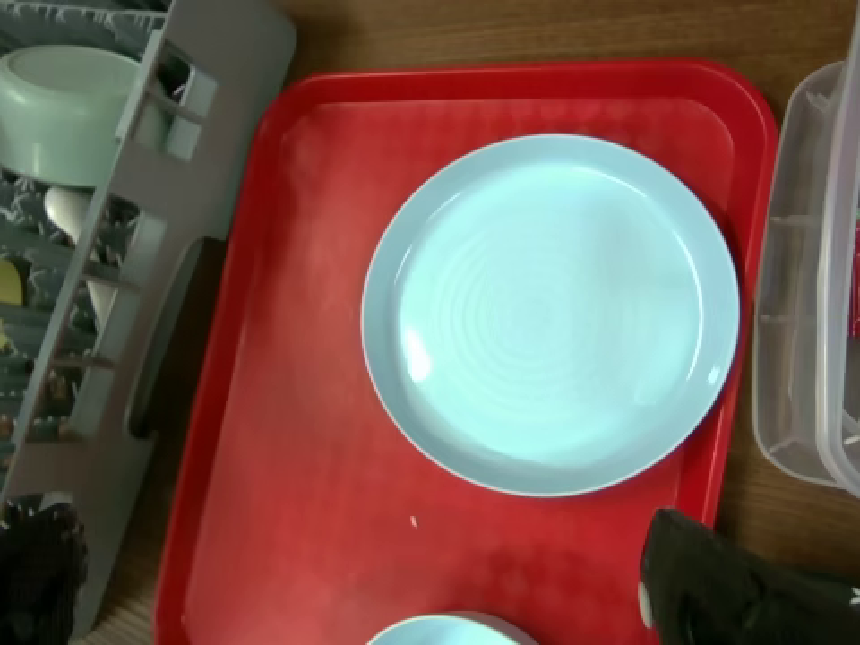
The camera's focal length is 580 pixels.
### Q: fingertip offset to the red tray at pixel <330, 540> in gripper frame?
21 mm left, 191 mm down, 187 mm forward

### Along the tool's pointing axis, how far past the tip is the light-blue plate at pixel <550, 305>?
211 mm

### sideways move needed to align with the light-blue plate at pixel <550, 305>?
97 mm right

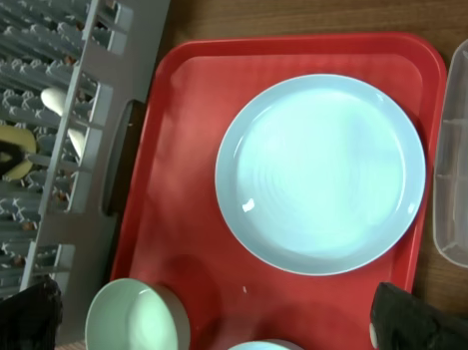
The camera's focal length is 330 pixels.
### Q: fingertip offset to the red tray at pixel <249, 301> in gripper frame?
32 mm right, 174 mm down, 169 mm forward

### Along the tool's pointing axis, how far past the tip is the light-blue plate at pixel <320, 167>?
212 mm

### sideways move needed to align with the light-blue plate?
97 mm right

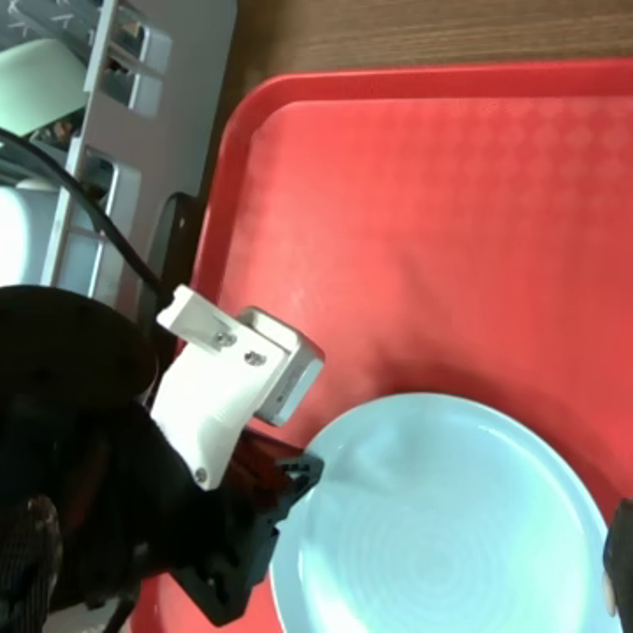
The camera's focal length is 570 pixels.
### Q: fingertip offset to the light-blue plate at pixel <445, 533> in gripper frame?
60 mm right, 164 mm down, 159 mm forward

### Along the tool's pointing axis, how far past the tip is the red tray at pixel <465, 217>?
250 mm

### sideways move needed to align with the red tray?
74 mm right

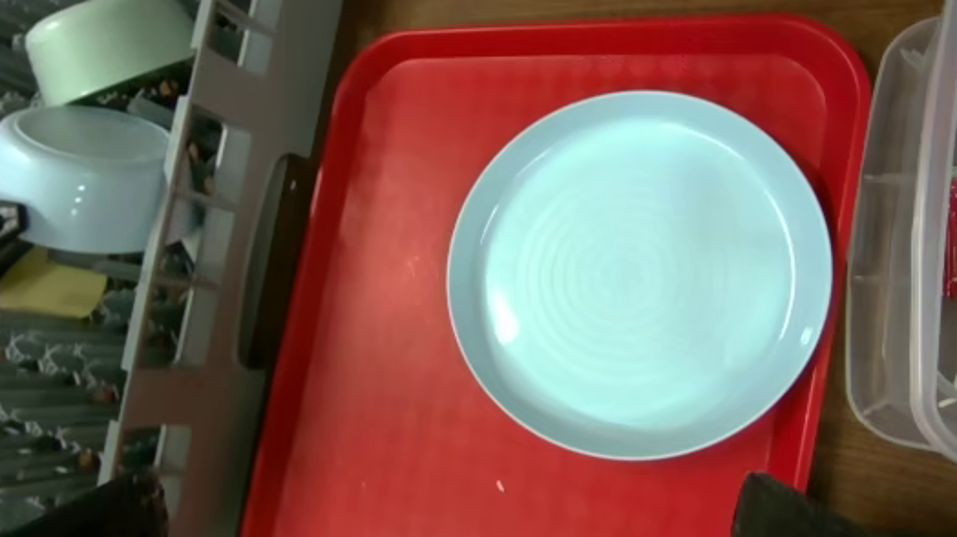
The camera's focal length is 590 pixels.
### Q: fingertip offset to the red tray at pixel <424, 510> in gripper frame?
16 mm left, 191 mm down, 184 mm forward

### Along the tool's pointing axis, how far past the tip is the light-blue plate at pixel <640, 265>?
211 mm

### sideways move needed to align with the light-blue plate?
97 mm right

